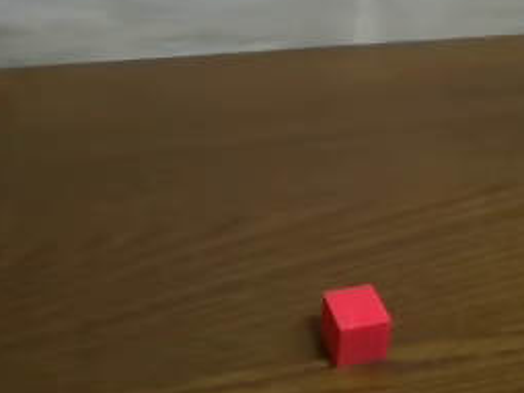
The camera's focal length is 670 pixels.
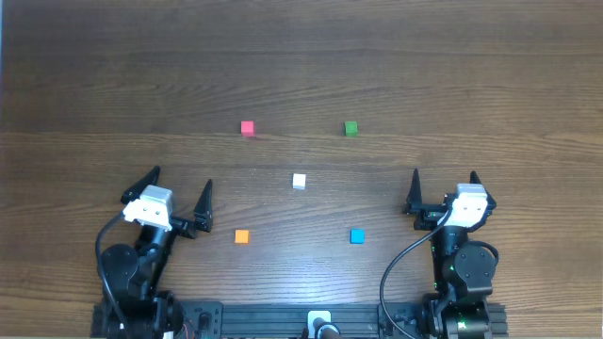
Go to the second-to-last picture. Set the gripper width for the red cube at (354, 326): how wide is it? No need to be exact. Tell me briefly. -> The red cube at (354, 326) is roughly 34 millimeters across.
